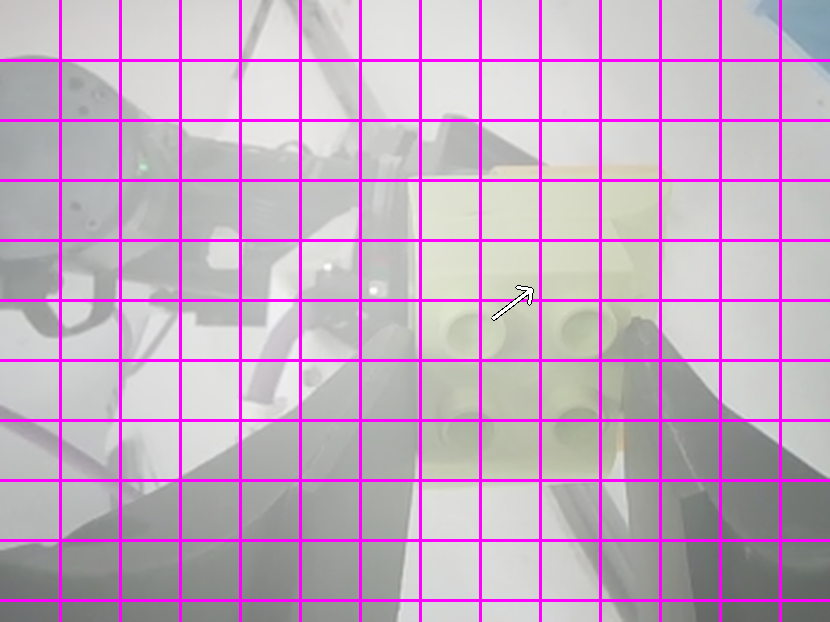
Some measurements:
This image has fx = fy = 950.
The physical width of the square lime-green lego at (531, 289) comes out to 3.1 centimeters.
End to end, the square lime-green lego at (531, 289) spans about 5.5 centimeters.
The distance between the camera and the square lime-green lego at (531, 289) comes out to 13.7 centimeters.
